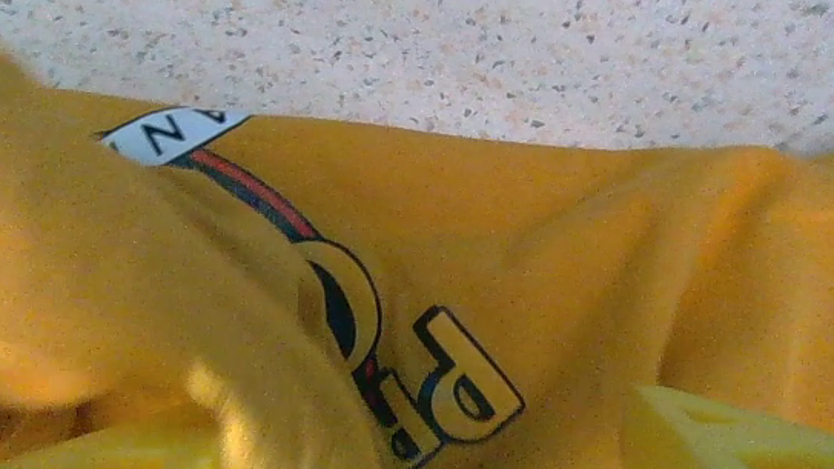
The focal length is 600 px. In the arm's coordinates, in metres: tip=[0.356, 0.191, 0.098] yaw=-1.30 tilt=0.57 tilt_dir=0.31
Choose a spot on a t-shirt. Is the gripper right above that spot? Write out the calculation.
T-shirt: pixel (436, 311)
Spot straight below the gripper: (449, 356)
Gap right in the picture: about -0.003 m
Gap up in the picture: about 0.010 m
Picture right, in the arm's axes = (cos(yaw), sin(yaw)) = (cos(-1.30), sin(-1.30)) = (0.267, -0.964)
Picture up, in the arm's axes = (-sin(yaw), cos(yaw)) = (0.964, 0.267)
Move = gap right * picture right + gap up * picture up = -0.003 * (0.267, -0.964) + 0.010 * (0.964, 0.267) = (0.009, 0.006) m
Target = tip + move = (0.356, 0.191) + (0.009, 0.006) = (0.365, 0.197) m
Length of the move = sqrt(0.009^2 + 0.006^2) = 0.011 m
Lined up (within 0.02 m)? 0.011 < 0.02, so yes
